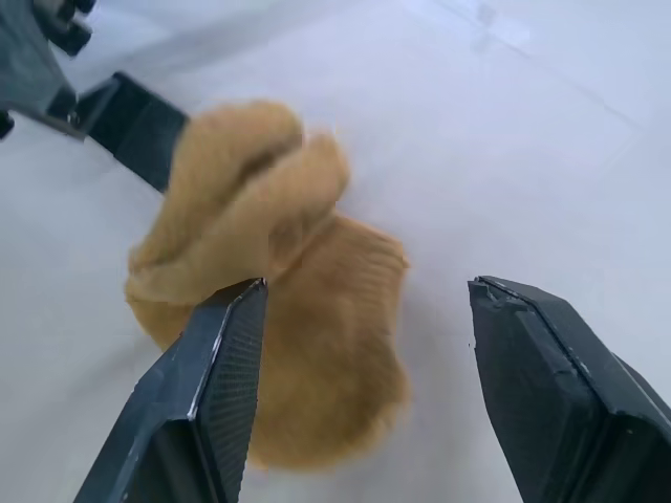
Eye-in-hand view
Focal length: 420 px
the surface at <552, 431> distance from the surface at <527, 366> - 0.4 inches
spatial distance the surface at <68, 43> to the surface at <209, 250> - 4.3 inches
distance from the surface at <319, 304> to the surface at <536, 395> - 2.9 inches
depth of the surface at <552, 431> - 2.5 inches
